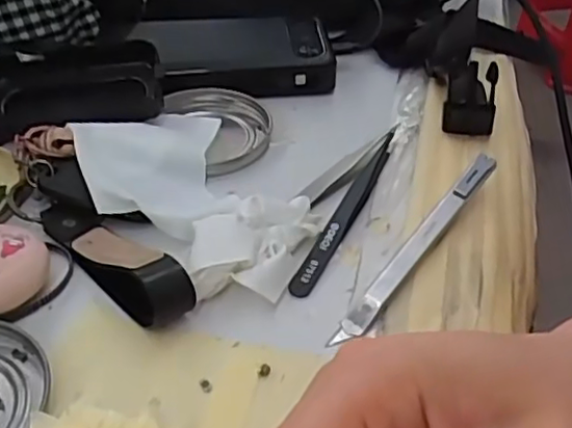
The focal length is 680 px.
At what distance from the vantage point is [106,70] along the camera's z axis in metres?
0.42

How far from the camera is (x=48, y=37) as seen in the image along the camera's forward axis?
0.44 metres

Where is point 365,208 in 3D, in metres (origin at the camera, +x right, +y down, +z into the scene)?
(0.042, -0.003, 0.355)

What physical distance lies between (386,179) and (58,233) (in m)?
0.17

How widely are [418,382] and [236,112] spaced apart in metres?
0.30

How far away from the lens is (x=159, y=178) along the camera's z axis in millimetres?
359

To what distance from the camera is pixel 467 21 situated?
0.47m

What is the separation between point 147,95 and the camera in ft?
1.33

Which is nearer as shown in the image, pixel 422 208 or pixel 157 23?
pixel 422 208

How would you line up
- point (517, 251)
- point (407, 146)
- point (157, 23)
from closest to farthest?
point (517, 251)
point (407, 146)
point (157, 23)

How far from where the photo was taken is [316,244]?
33.0cm

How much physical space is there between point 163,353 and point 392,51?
28.7 centimetres

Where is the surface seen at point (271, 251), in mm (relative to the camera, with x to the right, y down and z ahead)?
(-7, 18, 319)

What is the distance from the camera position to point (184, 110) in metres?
0.43

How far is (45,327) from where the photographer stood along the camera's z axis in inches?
11.65

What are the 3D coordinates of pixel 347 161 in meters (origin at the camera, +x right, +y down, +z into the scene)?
(0.035, -0.029, 0.375)

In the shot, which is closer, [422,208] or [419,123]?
[422,208]

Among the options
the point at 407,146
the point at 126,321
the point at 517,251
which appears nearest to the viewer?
the point at 126,321

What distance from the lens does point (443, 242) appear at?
0.33 meters

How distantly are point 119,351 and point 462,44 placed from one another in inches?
12.25

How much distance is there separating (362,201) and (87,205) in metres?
0.14

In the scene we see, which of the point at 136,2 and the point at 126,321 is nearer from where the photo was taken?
the point at 126,321

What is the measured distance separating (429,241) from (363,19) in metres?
0.23
